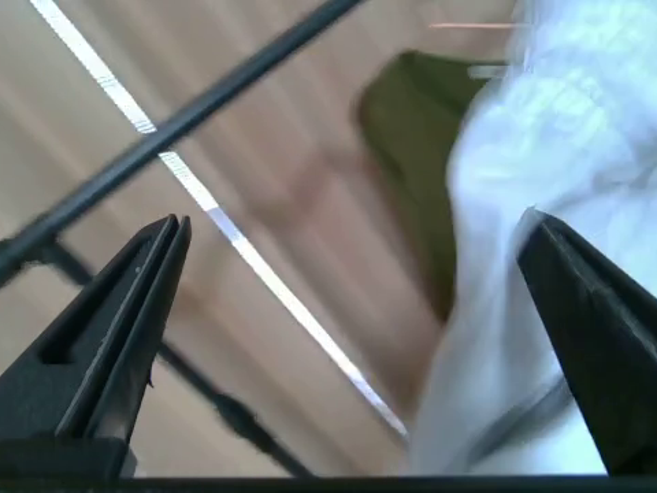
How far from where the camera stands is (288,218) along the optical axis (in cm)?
74.4

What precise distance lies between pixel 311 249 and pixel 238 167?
197mm

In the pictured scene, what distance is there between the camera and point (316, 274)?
0.805 meters

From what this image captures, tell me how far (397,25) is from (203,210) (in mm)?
432

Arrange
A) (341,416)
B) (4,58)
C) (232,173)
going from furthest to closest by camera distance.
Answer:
(341,416) → (232,173) → (4,58)

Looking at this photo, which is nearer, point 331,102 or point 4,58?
point 4,58

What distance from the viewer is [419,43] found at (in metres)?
0.746

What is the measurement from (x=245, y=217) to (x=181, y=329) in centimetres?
21.6

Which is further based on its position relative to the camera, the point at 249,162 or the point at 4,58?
the point at 249,162

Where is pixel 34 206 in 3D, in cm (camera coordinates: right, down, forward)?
(-39.7, -5.5, 58.3)

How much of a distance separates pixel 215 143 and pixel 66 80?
20.3cm

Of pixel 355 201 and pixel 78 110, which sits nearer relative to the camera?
pixel 78 110

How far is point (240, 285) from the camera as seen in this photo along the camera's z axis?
2.432 feet

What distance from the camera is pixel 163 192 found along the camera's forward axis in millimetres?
638

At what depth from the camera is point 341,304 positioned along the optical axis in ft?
2.801

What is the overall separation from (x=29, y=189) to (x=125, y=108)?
0.541ft

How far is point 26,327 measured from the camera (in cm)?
62.3

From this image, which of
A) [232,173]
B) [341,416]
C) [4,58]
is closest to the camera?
[4,58]

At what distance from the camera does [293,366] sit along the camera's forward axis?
2.771 ft

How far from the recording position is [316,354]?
872 mm

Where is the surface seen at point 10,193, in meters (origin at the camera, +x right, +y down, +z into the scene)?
(-0.418, -0.069, 0.565)

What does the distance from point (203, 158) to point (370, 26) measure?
336 mm

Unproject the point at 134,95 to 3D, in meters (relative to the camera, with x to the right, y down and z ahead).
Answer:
(-0.263, -0.206, 0.593)
